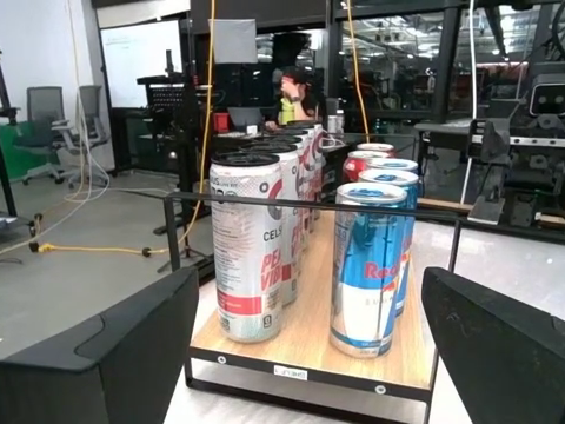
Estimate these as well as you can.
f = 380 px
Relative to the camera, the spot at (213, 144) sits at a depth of 8 feet.
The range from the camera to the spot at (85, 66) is 13 feet.
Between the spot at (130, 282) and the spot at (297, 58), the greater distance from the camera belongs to the spot at (297, 58).
